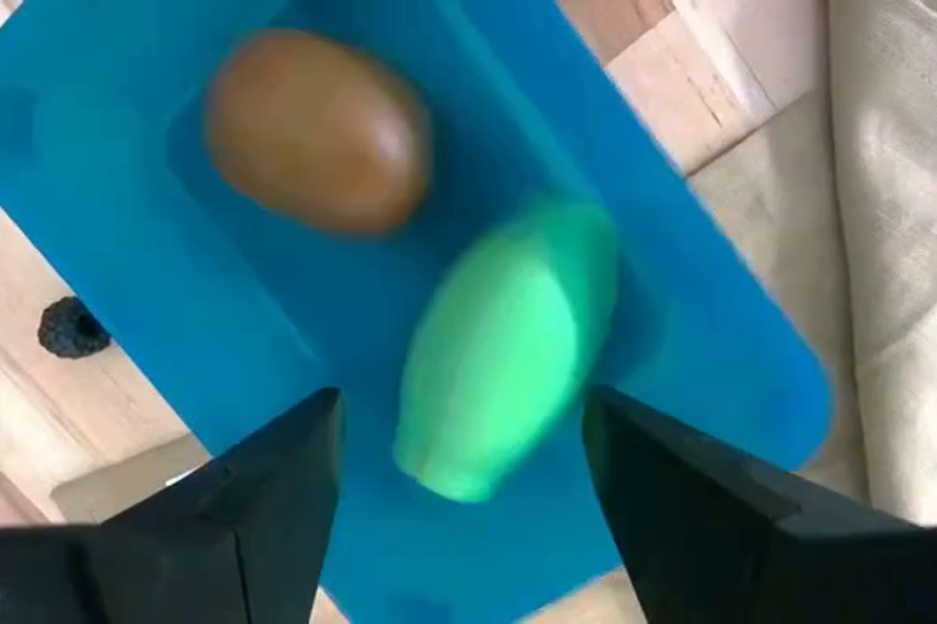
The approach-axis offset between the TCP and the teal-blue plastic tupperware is 87 mm.
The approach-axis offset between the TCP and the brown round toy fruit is 47 mm.
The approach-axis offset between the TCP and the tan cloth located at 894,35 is 70 mm.
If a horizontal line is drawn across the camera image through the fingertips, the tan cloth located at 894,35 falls above it.
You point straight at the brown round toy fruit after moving 35 mm to the left and 51 mm up.
